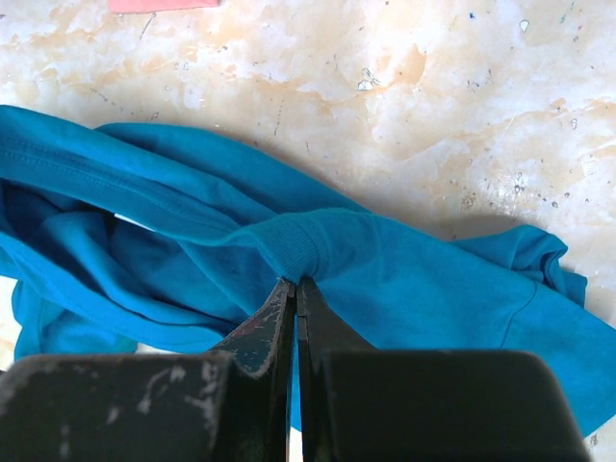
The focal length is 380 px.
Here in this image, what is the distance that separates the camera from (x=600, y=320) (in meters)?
0.186

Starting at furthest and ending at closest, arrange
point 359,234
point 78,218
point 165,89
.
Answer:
point 165,89
point 78,218
point 359,234

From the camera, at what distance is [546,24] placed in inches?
7.47

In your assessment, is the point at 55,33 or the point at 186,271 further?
the point at 55,33

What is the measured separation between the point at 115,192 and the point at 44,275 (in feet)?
0.187

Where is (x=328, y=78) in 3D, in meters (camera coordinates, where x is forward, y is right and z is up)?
(0.219, 0.012, 0.091)

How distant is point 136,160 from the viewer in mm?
198

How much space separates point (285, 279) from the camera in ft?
0.464

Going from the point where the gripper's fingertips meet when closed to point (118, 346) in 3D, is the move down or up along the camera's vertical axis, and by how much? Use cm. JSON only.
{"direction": "down", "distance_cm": 5.0}

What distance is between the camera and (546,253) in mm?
193

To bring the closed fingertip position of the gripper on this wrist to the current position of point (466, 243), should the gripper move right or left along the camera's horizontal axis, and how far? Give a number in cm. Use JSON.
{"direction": "right", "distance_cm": 8.4}

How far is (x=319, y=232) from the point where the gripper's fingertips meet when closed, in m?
0.026

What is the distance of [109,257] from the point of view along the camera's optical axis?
199mm

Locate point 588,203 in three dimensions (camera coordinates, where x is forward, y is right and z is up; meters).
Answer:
(0.199, 0.150, 0.016)

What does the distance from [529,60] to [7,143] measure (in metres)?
0.271

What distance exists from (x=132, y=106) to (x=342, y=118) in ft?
0.468

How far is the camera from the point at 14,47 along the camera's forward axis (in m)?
0.265

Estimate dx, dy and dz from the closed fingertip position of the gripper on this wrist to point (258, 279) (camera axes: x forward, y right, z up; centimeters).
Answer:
(5.1, -2.2, -0.4)

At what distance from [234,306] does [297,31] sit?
16.2 cm

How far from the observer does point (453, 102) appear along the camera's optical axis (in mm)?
206

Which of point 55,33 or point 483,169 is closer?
point 483,169

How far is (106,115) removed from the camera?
25.7 centimetres

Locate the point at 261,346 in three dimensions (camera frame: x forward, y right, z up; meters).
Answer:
(0.082, -0.010, -0.025)

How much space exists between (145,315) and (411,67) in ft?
0.645

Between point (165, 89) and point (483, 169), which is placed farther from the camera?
point (165, 89)

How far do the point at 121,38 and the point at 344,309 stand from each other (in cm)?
22.4

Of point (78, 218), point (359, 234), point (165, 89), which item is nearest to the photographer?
point (359, 234)
